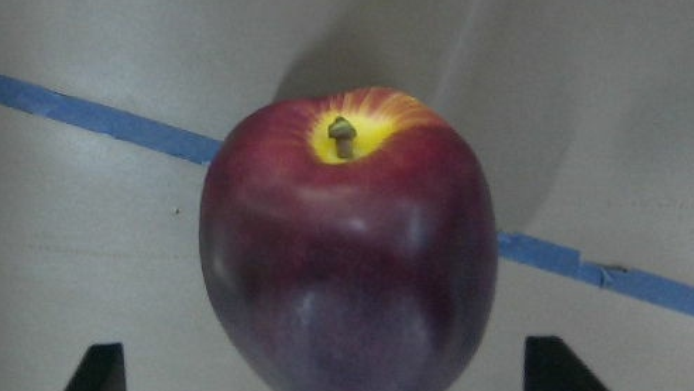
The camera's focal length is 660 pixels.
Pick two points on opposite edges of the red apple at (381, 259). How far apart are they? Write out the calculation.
Real size: about 6.9 cm
Edges: (206, 287), (495, 241)
Size in the image = sqrt((495 - 206)^2 + (287 - 241)^2) = 293 px
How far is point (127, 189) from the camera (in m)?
0.21
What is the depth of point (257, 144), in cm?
15.7
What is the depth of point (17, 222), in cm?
22.5
